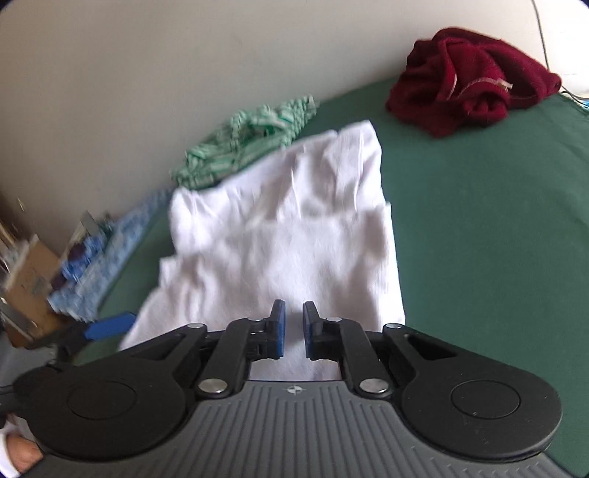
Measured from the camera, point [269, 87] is five hundred fifty-six millimetres away.
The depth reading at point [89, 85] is five hundred twenty-nine millimetres.
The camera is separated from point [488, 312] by one hundred forty-eight millimetres.
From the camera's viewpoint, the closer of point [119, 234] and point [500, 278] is point [500, 278].
